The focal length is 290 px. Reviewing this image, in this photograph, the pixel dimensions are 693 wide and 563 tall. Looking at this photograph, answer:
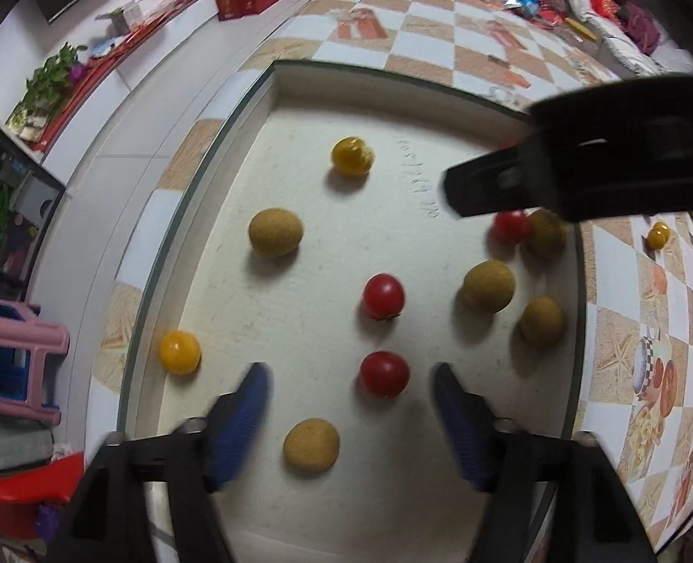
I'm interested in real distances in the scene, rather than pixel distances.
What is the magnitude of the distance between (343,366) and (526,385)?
103mm

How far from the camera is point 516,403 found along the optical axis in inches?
5.16

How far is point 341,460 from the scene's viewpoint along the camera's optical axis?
4.83 inches

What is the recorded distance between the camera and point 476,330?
0.463 ft

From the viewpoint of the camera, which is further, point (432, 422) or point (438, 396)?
point (432, 422)

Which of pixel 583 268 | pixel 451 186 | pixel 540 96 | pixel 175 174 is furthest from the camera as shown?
pixel 540 96

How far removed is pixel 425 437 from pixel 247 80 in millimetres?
280

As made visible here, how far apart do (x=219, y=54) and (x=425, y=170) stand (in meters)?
1.564

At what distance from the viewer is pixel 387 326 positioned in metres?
0.141

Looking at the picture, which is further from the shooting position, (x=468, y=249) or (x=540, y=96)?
(x=540, y=96)

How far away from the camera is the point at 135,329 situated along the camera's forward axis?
106 millimetres

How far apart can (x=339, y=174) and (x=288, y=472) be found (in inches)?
6.43

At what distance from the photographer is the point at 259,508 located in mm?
114

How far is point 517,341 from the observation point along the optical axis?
14.0 centimetres

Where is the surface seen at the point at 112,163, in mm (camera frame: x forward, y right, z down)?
(872, -979, -502)

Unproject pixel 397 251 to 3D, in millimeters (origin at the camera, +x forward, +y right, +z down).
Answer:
(152, 26, -16)

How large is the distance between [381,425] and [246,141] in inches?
7.13

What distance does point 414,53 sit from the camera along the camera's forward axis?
21.6 centimetres

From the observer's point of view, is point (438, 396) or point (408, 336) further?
point (408, 336)

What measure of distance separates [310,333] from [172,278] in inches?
2.97

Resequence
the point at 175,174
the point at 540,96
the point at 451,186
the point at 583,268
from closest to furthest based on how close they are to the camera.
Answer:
the point at 451,186, the point at 583,268, the point at 175,174, the point at 540,96

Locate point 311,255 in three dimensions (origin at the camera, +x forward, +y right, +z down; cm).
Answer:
(15.0, -1.8, -1.3)

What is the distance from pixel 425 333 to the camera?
140 mm
